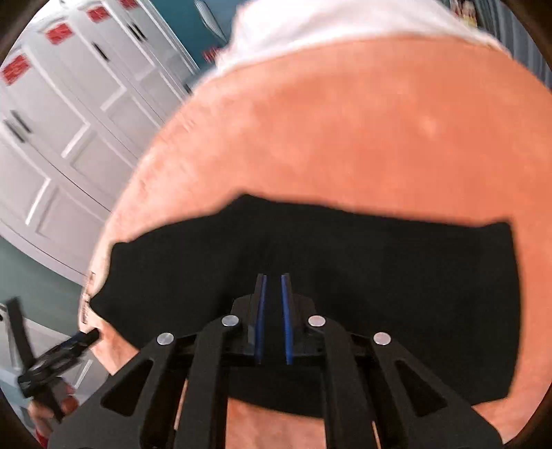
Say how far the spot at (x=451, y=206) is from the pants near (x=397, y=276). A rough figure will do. 107 millimetres.
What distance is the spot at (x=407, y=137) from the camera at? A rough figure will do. 239 millimetres.
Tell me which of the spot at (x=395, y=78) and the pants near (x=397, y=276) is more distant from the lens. The spot at (x=395, y=78).
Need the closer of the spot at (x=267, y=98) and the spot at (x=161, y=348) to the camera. The spot at (x=161, y=348).
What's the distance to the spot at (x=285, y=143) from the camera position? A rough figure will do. 333 millimetres.
